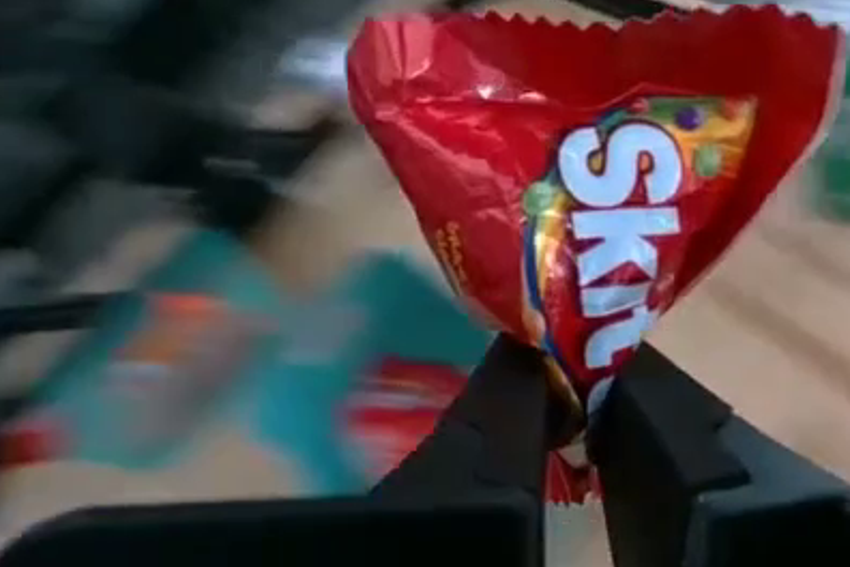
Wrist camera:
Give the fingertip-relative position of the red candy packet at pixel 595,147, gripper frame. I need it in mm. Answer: 0 right, 34 up and 4 back
